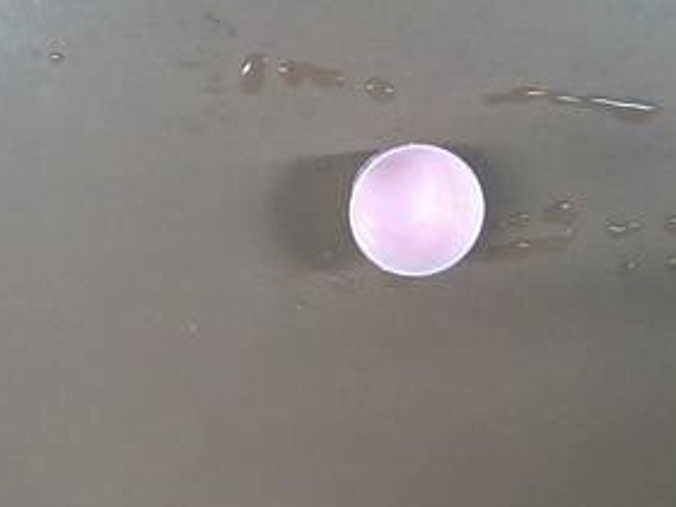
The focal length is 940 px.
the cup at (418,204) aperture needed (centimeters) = 8.1
